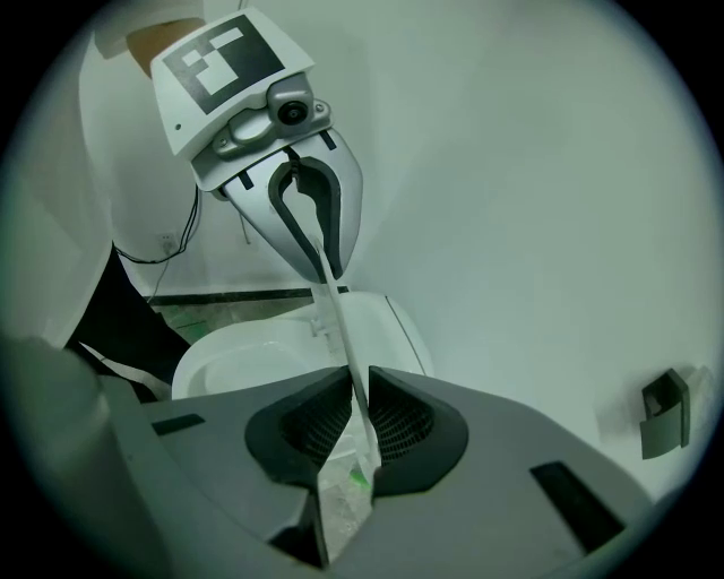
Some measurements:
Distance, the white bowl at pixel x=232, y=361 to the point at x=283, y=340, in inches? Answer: roughly 5.9 inches
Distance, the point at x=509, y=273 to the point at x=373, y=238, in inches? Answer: roughly 25.8 inches
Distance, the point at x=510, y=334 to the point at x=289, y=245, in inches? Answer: roughly 22.5 inches
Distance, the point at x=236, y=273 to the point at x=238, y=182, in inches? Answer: roughly 31.5 inches
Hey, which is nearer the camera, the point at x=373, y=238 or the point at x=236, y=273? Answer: the point at x=236, y=273
